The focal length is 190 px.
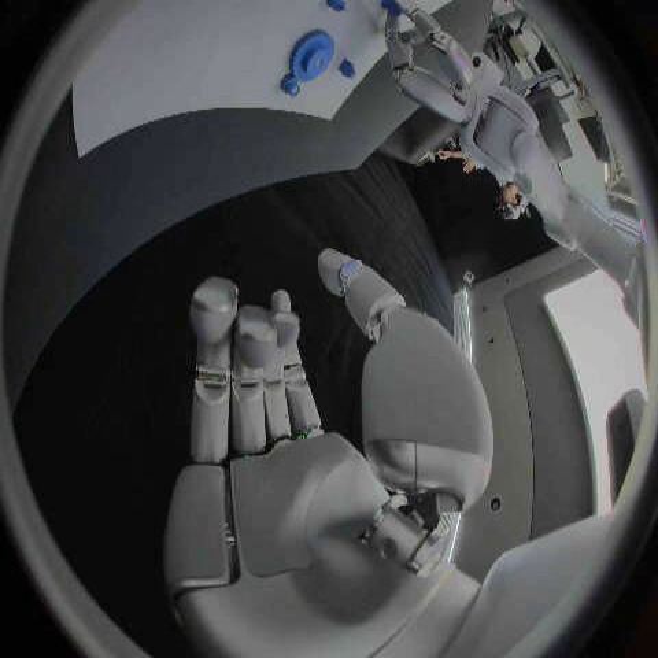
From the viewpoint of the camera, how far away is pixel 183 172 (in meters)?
0.157

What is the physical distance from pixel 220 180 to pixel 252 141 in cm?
7.0

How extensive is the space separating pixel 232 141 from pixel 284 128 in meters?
0.096

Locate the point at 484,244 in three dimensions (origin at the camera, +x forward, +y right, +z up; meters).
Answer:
(2.476, 2.916, 1.212)

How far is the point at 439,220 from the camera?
2.667m

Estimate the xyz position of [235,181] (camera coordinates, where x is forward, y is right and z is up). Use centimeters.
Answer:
(26.0, -15.4, 20.2)

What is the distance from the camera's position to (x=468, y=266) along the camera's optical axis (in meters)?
2.826

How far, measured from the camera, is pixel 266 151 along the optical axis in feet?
0.828

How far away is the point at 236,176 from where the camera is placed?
25.1 centimetres

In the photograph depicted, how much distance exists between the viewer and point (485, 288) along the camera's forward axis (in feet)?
8.419

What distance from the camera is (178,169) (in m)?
0.148

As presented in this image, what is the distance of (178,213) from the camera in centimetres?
20.5

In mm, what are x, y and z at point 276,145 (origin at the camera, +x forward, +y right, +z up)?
(256, -83, 253)

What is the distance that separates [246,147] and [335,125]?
0.222 metres

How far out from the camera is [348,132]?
1.227ft
